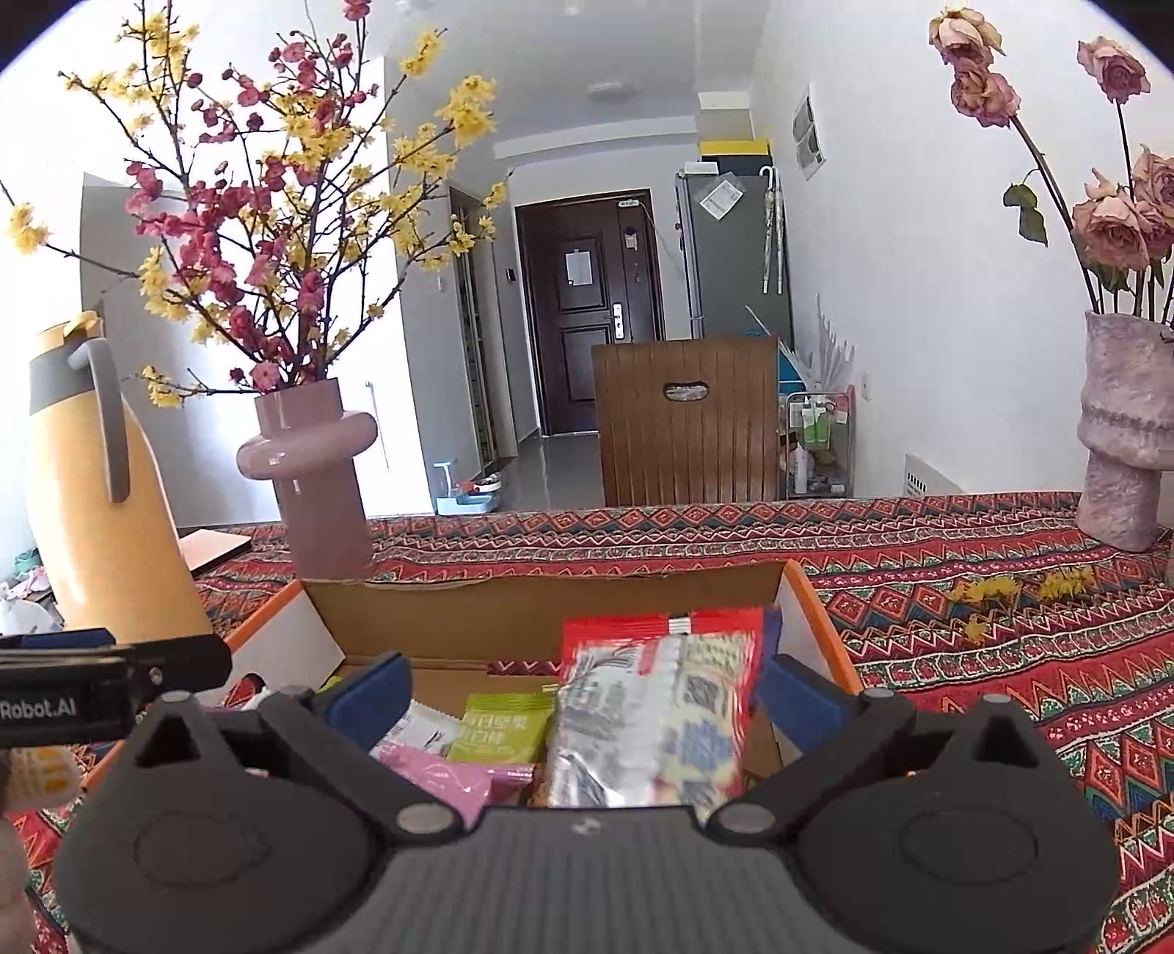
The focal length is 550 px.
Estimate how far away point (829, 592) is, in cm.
39.3
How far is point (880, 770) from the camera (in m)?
0.070
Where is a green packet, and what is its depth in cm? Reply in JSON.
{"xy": [507, 723], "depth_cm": 26.5}
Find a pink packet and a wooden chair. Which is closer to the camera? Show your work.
Pink packet: pixel (448, 778), depth ≈ 19.8 cm
Wooden chair: pixel (687, 419), depth ≈ 110.4 cm
Comparison: 19.8 < 110.4
Closer: pink packet
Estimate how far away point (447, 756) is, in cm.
24.9
